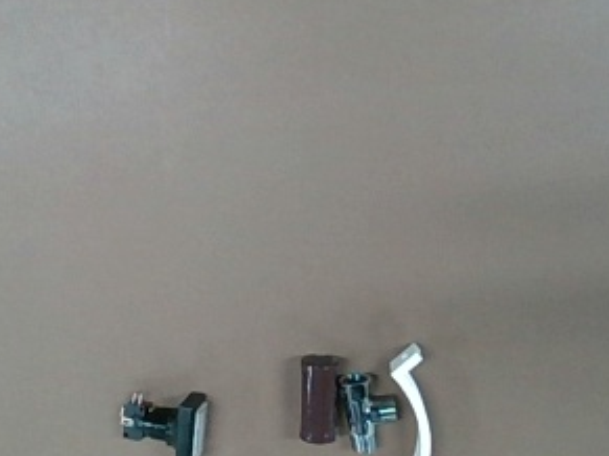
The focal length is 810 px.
**Question:** What depth would a depth sensor at the camera report for pixel (x=356, y=124) in metres?
**Answer:** roughly 0.605 m

**Question:** Estimate how far from the lens pixel (x=109, y=122) is. Use metres.
**Answer:** roughly 0.603 m

**Question:** Pixel (x=103, y=438) — depth in metres?
**Answer:** roughly 0.638 m

**Question:** Compute the depth of pixel (x=549, y=377) in camera coordinates. Use metres.
**Answer:** roughly 0.632 m

**Question:** How far is pixel (x=375, y=17) to pixel (x=356, y=124) in metres?
**Answer:** roughly 0.079 m

**Question:** distance from camera to pixel (x=294, y=381) in metres?
**Answer:** roughly 0.632 m

